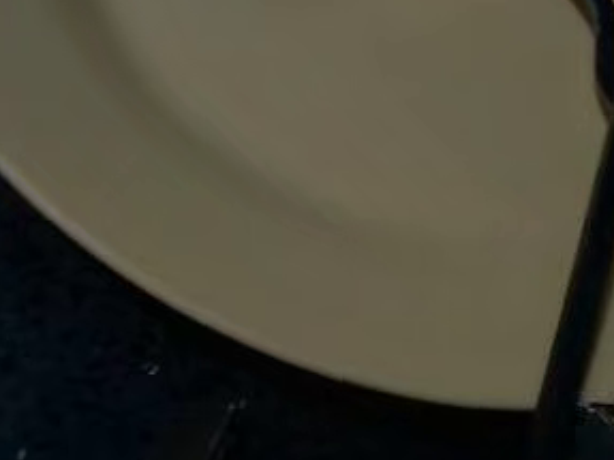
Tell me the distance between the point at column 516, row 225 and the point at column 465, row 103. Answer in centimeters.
3.0 centimeters
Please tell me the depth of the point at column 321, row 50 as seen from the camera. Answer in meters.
0.175 meters
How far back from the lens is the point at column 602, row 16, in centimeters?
19.1 centimeters
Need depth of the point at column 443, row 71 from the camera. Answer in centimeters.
18.1 centimeters
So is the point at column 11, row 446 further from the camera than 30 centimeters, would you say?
No
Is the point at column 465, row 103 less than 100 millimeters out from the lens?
No
